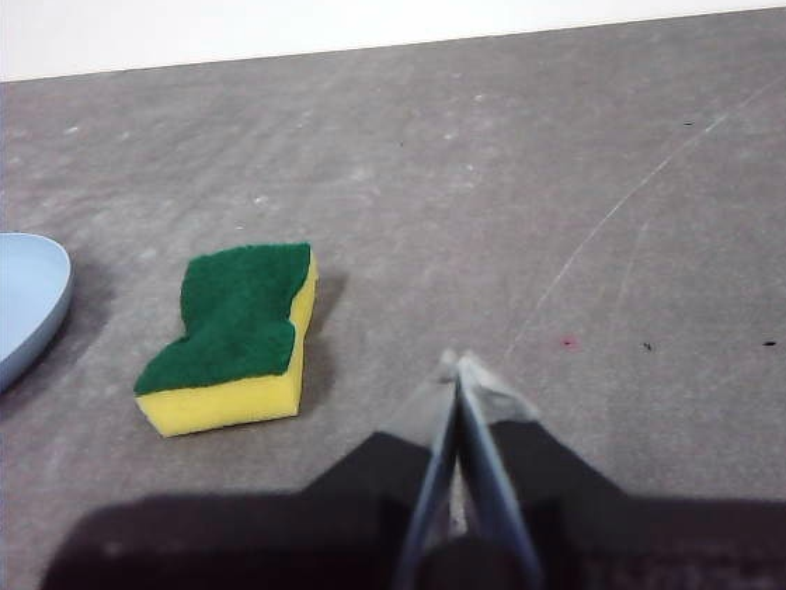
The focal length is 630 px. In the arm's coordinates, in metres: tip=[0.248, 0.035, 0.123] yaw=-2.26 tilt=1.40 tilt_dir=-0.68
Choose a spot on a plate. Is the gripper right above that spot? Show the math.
Plate: pixel (34, 263)
Going straight down, the gripper lands: below the picture
Offset right in the picture ≈ -0.273 m
Offset up in the picture ≈ 0.235 m
Picture right, in the arm's axes = (cos(yaw), sin(yaw)) = (cos(-2.26), sin(-2.26)) = (-0.636, -0.772)
Picture up, in the arm's axes = (-sin(yaw), cos(yaw)) = (0.772, -0.636)
Move = offset right · picture right + offset up · picture up = -0.273 · (-0.636, -0.772) + 0.235 · (0.772, -0.636) = (0.355, 0.061) m
New position = tip + move = (0.248, 0.035) + (0.355, 0.061) = (0.603, 0.096) m
Length of the move = √(0.355² + 0.061²) = 0.360 m
Lined up (within 0.02 m)? 0.360 ≥ 0.02, so no
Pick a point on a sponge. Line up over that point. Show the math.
Sponge: pixel (233, 368)
Going straight down, the gripper lands: below the picture
Offset right in the picture ≈ -0.101 m
Offset up in the picture ≈ 0.101 m
Picture right, in the arm's axes = (cos(yaw), sin(yaw)) = (cos(-2.26), sin(-2.26)) = (-0.636, -0.772)
Picture up, in the arm's axes = (-sin(yaw), cos(yaw)) = (0.772, -0.636)
Move = offset right · picture right + offset up · picture up = -0.101 · (-0.636, -0.772) + 0.101 · (0.772, -0.636) = (0.142, 0.014) m
New position = tip + move = (0.248, 0.035) + (0.142, 0.014) = (0.390, 0.049) m
Length of the move = √(0.142² + 0.014²) = 0.143 m
Lined up to begin with (within 0.02 m)? 0.143 ≥ 0.02, so no
